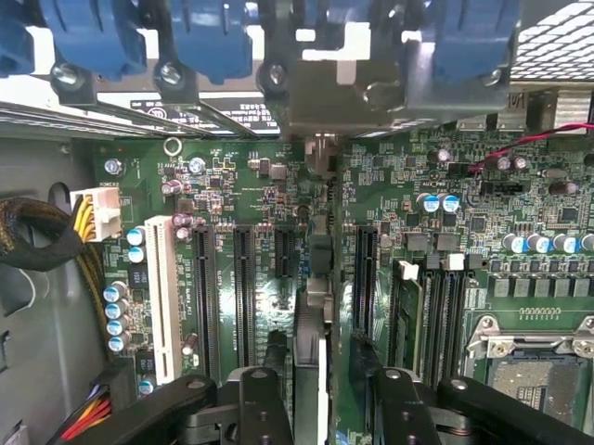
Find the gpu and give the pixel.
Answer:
[311, 372]

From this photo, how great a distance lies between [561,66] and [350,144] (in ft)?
0.28

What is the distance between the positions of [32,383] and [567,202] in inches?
10.29

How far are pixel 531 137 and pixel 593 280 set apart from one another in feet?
0.33

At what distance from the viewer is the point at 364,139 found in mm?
178

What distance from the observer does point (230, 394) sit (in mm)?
97

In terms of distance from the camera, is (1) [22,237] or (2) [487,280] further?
(2) [487,280]

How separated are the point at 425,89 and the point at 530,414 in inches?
3.02

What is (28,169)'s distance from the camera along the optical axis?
0.15 m

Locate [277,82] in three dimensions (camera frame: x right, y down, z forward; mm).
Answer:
(-4, -28, 71)

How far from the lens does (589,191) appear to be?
182 mm

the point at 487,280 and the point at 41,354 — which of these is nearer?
the point at 41,354

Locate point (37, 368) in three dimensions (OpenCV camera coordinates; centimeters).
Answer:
(-11.0, 6.0, 15.3)

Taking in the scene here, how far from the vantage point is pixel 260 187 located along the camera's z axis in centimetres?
18.2

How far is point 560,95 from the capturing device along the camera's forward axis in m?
0.15

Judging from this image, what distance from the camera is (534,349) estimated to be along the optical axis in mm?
196

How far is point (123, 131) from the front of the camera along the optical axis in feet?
0.47
